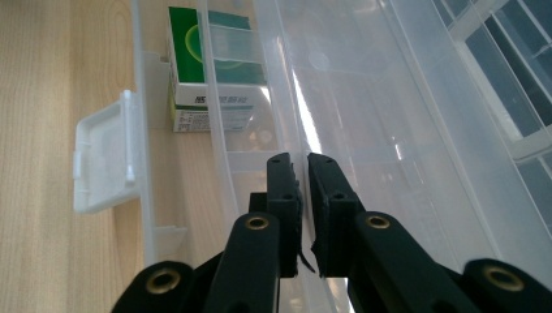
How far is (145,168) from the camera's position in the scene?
16.3 centimetres

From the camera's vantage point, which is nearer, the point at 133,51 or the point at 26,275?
the point at 26,275

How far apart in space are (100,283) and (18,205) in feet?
0.284

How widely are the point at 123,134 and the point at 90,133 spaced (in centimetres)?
4.7

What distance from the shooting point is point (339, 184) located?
0.274ft

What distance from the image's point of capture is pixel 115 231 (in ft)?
0.755

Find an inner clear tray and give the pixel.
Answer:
(363, 123)

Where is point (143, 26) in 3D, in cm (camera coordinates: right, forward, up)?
(-15.2, 32.5, 14.9)

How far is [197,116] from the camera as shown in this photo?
265 mm

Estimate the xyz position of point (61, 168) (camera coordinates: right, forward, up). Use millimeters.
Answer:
(-179, 235, -11)

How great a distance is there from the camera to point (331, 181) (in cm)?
8.5

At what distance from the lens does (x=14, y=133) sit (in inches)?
9.17

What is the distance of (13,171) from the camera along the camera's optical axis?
221 millimetres

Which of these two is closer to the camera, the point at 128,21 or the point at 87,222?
the point at 87,222

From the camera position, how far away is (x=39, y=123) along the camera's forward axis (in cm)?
24.3

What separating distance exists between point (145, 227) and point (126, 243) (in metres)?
0.107

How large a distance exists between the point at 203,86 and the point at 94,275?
16.7cm

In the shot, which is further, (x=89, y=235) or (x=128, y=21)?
(x=128, y=21)
